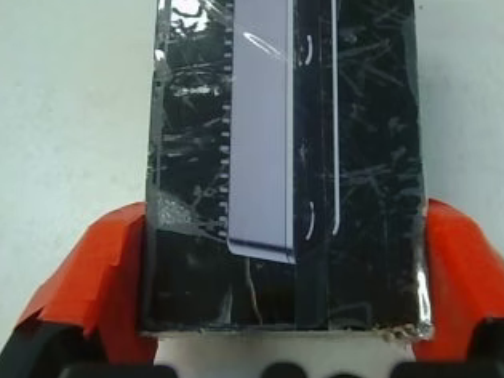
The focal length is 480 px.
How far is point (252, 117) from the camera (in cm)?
11.0
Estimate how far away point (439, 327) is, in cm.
9.8
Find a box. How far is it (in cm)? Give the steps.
Position in the image: (287, 175)
Edges: (154, 96), (416, 96)
Span in pixels = 416 - 154 = 262 px
True span ≈ 6.1 cm
Depth = focal length · true span / span in pixels = 480 · 6.1 / 262 = 11.2 cm
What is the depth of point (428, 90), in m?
0.165
